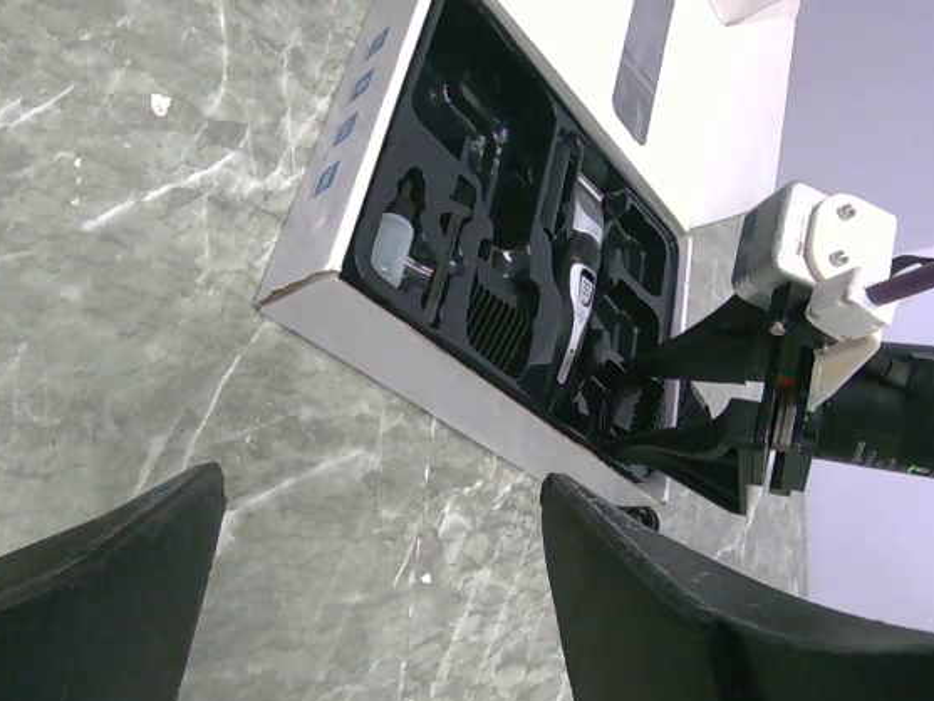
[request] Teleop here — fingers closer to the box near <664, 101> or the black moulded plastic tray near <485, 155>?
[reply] The black moulded plastic tray
